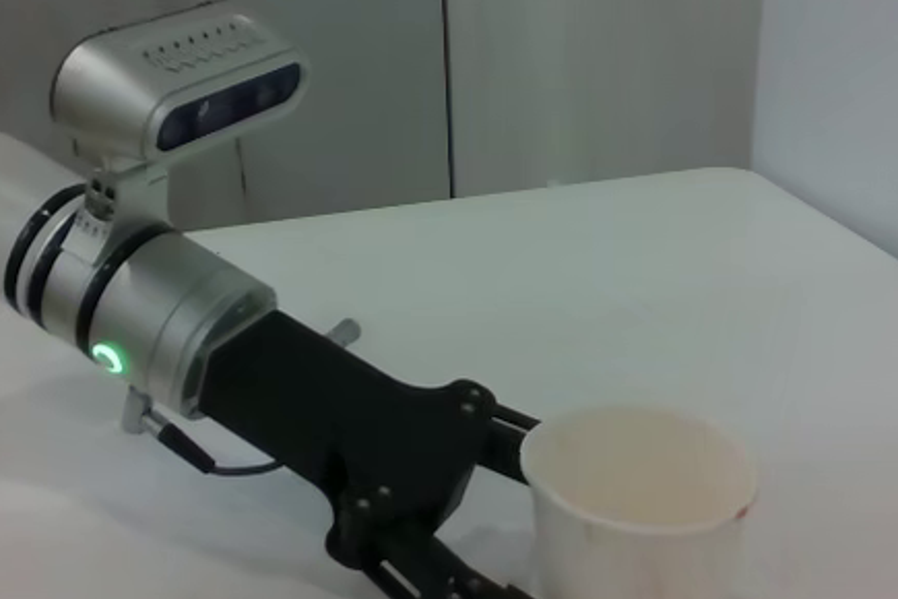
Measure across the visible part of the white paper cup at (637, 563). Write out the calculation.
Actual size: about 6.7 cm
Endpoints: (539, 563), (733, 563)
Size in pixels = 733 - 539 = 194 px
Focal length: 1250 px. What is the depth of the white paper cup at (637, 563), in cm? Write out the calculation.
Distance from the camera = focal length * actual size / size in pixels = 1250 * 6.7 / 194 = 43.2 cm
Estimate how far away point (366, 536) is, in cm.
43.6
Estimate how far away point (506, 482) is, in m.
0.595
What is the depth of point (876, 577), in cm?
52.1
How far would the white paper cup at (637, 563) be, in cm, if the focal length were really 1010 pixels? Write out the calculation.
Distance from the camera = focal length * actual size / size in pixels = 1010 * 6.7 / 194 = 34.9 cm
